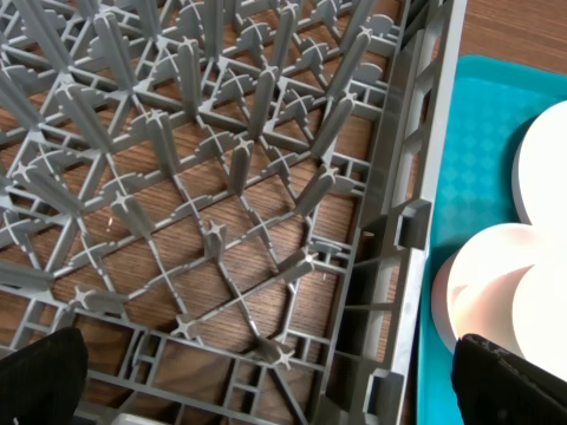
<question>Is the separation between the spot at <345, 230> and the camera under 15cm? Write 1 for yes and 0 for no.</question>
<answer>0</answer>
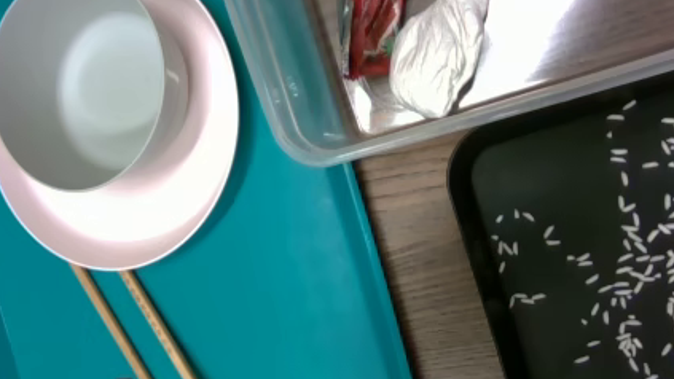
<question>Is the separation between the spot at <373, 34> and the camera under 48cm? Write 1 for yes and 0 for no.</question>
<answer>1</answer>
